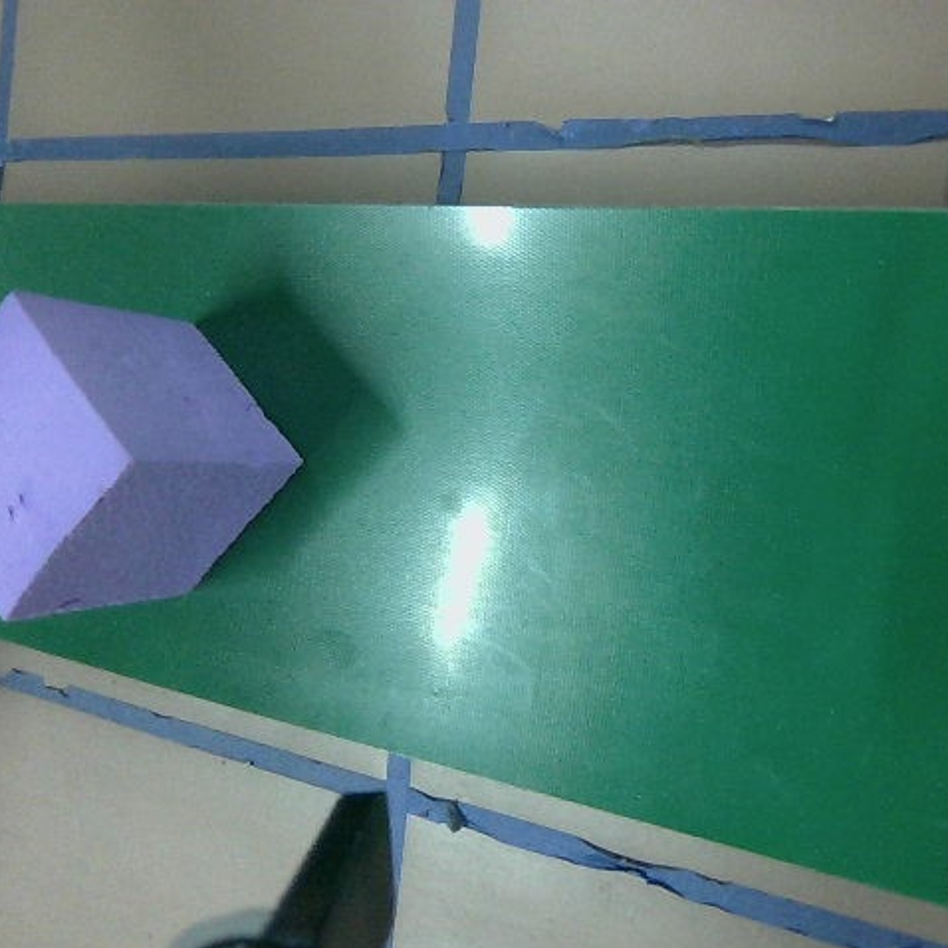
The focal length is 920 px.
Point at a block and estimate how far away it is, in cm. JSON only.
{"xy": [119, 457], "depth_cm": 21.4}
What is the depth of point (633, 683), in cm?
22.6
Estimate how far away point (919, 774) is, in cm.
20.0
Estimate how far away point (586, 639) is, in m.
0.231
